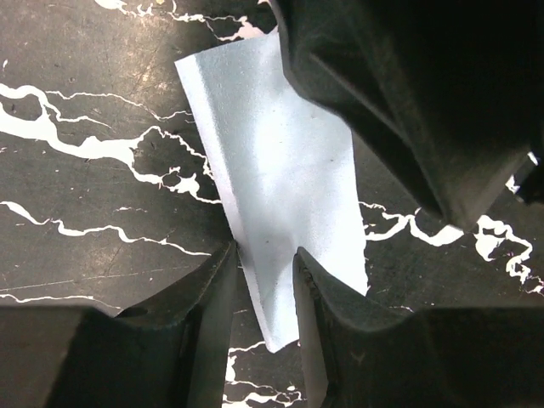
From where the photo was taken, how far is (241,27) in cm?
12.2

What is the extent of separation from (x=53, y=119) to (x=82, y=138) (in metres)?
0.011

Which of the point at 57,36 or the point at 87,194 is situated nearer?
the point at 57,36

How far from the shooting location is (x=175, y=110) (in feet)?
0.425

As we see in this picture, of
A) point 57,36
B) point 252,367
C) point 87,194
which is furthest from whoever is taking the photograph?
point 252,367

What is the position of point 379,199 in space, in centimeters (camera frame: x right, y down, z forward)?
(5.5, -0.3, 16.2)

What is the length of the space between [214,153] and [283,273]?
0.069 m

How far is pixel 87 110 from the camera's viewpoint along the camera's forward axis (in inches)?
4.88

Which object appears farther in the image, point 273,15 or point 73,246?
point 73,246

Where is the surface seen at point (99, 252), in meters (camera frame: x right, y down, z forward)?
(-0.073, 0.020, 0.146)

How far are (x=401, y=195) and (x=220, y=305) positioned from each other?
10.8 cm

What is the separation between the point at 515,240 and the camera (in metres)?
0.189

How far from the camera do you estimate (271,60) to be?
0.127 metres

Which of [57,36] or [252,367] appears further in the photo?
[252,367]

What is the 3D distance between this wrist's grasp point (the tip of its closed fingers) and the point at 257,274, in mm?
18

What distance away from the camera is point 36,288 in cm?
14.8

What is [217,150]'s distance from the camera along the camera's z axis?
13.5cm

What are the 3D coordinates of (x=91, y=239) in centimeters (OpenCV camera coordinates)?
(-7.6, 1.4, 14.4)

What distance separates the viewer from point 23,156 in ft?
0.414

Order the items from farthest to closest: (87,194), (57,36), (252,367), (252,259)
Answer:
(252,367), (252,259), (87,194), (57,36)

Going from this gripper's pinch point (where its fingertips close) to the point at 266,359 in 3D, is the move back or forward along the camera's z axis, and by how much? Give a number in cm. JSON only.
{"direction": "forward", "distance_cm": 4.1}

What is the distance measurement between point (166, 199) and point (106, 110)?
0.136 ft

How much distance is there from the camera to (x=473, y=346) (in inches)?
1.21

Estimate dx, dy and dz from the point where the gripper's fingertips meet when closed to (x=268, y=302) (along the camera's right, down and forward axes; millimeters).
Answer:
(3, 30, 19)

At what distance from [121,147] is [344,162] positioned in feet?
0.310

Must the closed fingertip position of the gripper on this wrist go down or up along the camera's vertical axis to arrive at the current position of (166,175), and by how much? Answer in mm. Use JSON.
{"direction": "up", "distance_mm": 32}

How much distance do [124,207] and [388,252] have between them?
0.432 ft
